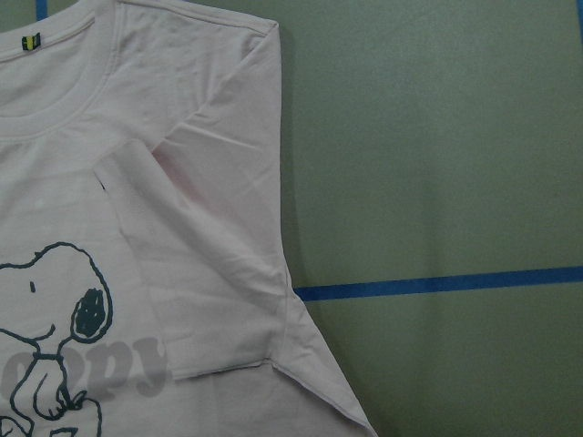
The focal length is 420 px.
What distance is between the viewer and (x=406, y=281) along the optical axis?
0.937 feet

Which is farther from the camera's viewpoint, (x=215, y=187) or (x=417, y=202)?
(x=215, y=187)

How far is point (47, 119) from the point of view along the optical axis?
334 millimetres

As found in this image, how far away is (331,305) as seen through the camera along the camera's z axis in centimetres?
29.2

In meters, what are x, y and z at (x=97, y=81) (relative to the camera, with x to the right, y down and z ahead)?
(-0.153, -0.107, 0.330)

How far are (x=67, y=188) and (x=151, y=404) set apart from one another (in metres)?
0.175

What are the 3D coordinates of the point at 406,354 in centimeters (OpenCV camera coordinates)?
(7.7, 9.2, 28.3)

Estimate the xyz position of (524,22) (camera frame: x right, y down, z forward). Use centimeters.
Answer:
(15.8, -13.3, 28.6)

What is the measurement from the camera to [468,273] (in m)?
0.280

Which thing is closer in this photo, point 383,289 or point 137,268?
point 383,289

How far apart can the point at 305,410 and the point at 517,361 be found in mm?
144

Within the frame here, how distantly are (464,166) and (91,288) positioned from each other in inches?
11.16

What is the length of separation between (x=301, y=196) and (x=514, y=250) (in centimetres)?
14.6

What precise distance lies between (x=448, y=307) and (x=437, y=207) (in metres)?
0.067

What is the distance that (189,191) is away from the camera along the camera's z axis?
0.311 metres

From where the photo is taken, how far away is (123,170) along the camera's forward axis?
12.49 inches

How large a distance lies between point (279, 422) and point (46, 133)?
0.929ft

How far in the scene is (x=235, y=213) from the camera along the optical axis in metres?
0.304

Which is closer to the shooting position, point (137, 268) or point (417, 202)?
point (417, 202)

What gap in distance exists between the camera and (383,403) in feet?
0.930

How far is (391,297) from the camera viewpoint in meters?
0.286
